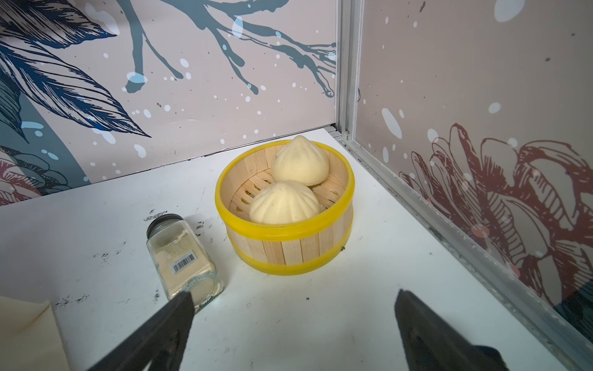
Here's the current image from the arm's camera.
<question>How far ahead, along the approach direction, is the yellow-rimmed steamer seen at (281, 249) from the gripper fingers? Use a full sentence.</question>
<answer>Only counting the approach direction, the yellow-rimmed steamer seen at (281, 249) is forward of the fingertip plane by 0.090 meters.</answer>
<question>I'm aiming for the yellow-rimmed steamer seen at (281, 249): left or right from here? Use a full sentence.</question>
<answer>Aligning the TCP with the yellow-rimmed steamer seen at (281, 249) requires a shift to the left.</answer>
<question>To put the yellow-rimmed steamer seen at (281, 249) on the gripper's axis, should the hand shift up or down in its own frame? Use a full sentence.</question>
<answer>To aim directly at the yellow-rimmed steamer seen at (281, 249), the end effector must shift, in its own frame, down.</answer>
